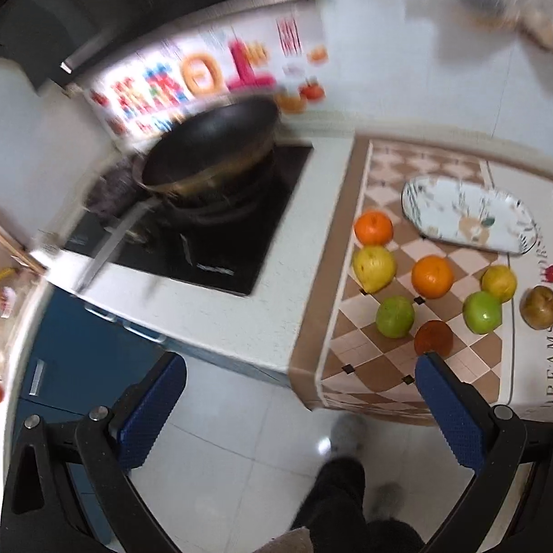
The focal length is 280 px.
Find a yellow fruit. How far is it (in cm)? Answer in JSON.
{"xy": [374, 265], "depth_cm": 37.3}
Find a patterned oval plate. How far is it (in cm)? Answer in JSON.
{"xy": [450, 210], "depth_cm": 45.2}
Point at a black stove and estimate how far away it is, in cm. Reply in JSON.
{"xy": [218, 257], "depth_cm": 48.4}
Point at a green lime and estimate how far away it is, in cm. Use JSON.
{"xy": [394, 316], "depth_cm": 33.4}
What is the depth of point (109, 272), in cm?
52.8
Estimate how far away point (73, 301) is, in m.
0.687
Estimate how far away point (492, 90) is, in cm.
39.4
